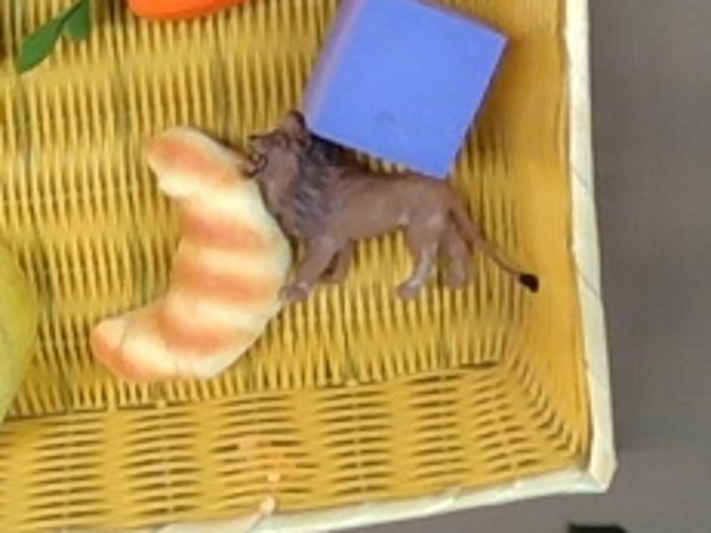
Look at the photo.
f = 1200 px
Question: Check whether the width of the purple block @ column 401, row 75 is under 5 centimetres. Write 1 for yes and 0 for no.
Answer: 0

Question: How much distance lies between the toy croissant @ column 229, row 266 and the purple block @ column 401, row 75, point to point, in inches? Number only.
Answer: 4.5

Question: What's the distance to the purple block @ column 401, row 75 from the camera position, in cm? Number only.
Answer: 46.3

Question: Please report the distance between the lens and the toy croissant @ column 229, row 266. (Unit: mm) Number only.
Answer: 510

